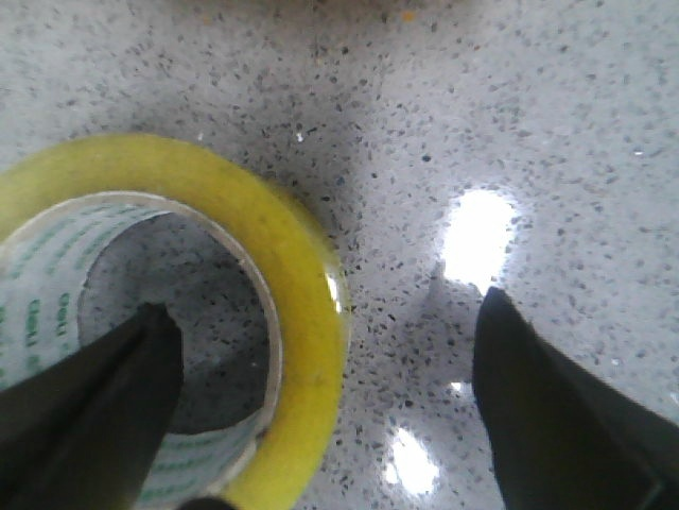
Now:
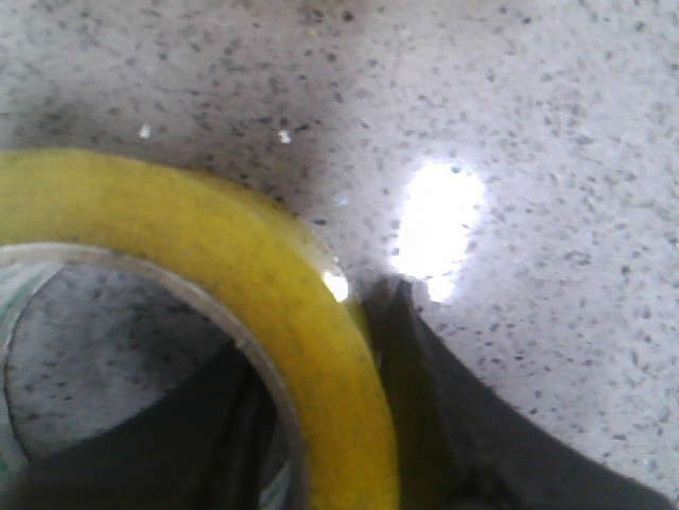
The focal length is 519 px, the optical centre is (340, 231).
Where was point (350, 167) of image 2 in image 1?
[347, 158]
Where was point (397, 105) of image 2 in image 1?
[382, 112]
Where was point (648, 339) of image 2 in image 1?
[583, 286]
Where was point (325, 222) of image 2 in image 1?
[329, 199]
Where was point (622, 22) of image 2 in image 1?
[549, 46]
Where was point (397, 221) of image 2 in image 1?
[383, 197]
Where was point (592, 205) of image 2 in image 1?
[532, 182]
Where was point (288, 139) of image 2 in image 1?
[302, 139]
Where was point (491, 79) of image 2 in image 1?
[451, 90]
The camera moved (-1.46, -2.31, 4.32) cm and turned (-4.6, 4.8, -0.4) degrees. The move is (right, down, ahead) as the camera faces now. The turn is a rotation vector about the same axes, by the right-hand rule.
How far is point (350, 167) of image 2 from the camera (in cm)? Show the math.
Match in image 1: (347, 158)
Lens distortion: small
Corrected for the turn = (347, 158) rotated by (4.6, -4.8, 0.4) degrees = (304, 115)
Disparity in y = 115 - 167 = -52 px
Pixels from centre = 115 - 231 = -116 px
Depth = (focal length * move down - pixels from centre * move ahead) / disparity = (519 * (-2.31) - (-116) * 4.32) / (-52) = (-1198.89 - (-501.12)) / (-52) = -697.77 / (-52) = 13.4 cm
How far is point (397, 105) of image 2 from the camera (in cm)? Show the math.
Match in image 1: (382, 112)
Lens distortion: small
Corrected for the turn = (382, 112) rotated by (4.6, -4.8, 0.4) degrees = (340, 68)
Disparity in x = 340 - 397 = -57 px
Pixels from centre = 340 - 340 = 0 px
Depth = (focal length * move right - pixels from centre * move ahead) / disparity = (519 * (-1.46) - 0 * 4.32) / (-57) = (-757.74 - 0) / (-57) = -757.74 / (-57) = 13.3 cm
